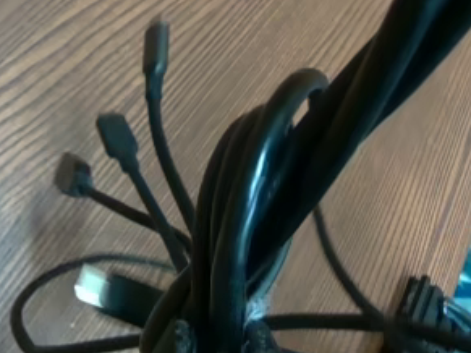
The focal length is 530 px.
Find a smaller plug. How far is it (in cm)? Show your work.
Pixel: (75, 183)
Endpoints: (74, 154), (74, 196)
Size in pixels = 196 - 154 = 42 px
Actual size ≈ 2.8 cm
Distance from the camera = focal length · actual size / size in pixels = 530 · 2.8 / 42 = 35.3 cm
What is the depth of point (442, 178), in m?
0.555
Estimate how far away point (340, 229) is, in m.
0.457
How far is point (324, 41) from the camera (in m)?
0.509
